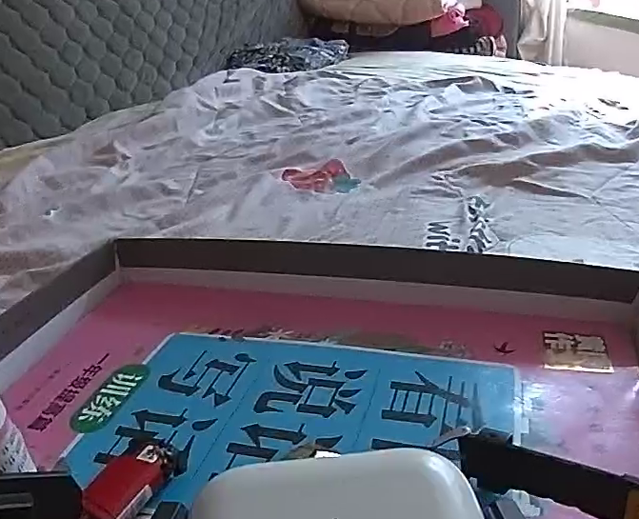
**How far off is the surface at (42, 456) from whoever took this picture in mm? A rough figure will do. Just the number.**
204

**Which is closer: the surface at (609, 496), the surface at (289, 376)?**
surface at (609, 496)

**farther from camera: the surface at (624, 365) or the surface at (569, 33)?**
surface at (569, 33)

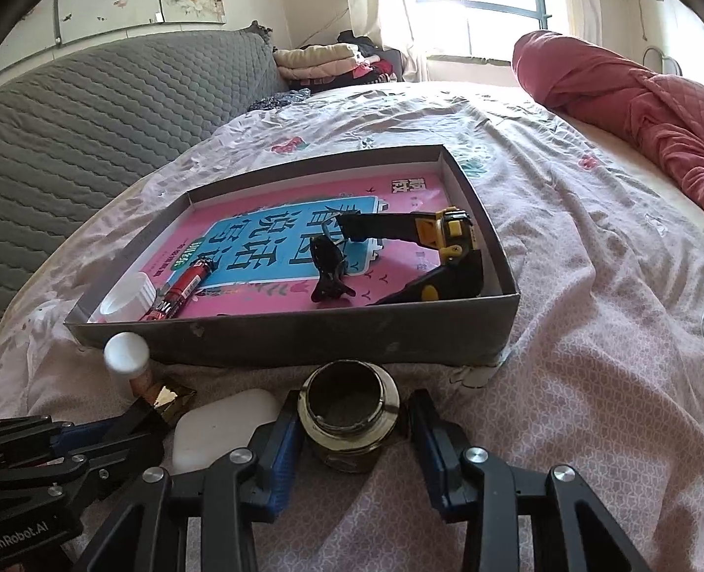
**How far off is the surface at (340, 273) from whoever took this picture in mm? A rough figure will do. Just the number.**
155

**Which is closer: the surface at (327, 65), the surface at (271, 133)?**
surface at (271, 133)

**farther from camera: the surface at (399, 549) or the surface at (157, 372)?**
surface at (157, 372)

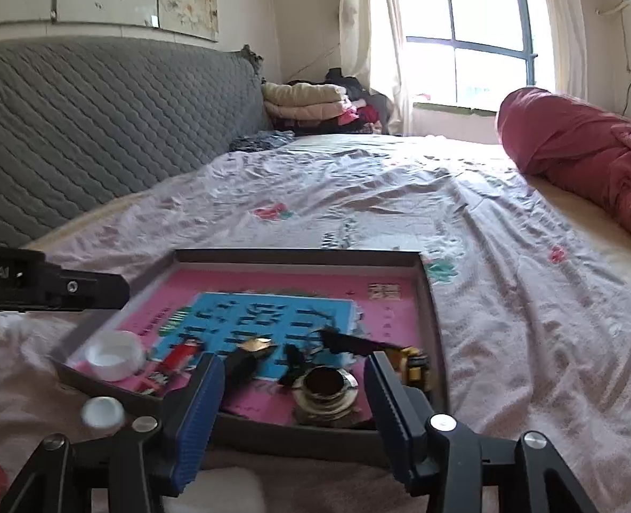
**How far off is the surface at (446, 235) from whoever took this picture in mm? A rough figure will do. Just the number.**
470

**Which is closer: the surface at (452, 63), the surface at (38, 398)?**
surface at (38, 398)

**farther from camera: the surface at (486, 407) or the surface at (208, 366)?**
surface at (486, 407)

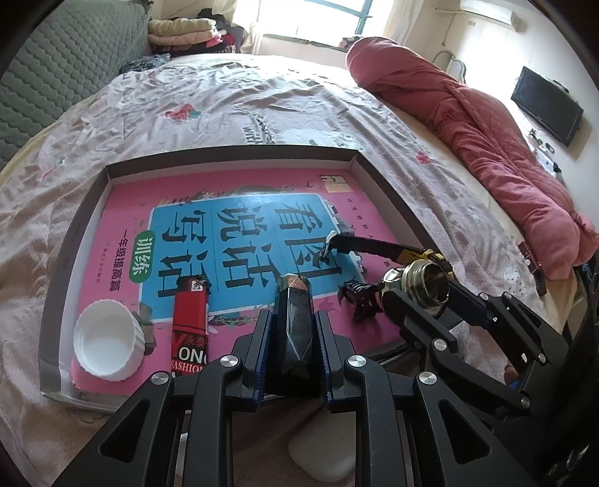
**How far off is the surface at (281, 153) from whoever took this picture in mm? A rough figure will do. Just the number.**
241

**Which is closer: the surface at (216, 241), the surface at (440, 284)?**
surface at (440, 284)

**farther from camera: the surface at (155, 331) or the surface at (172, 221)?**
surface at (172, 221)

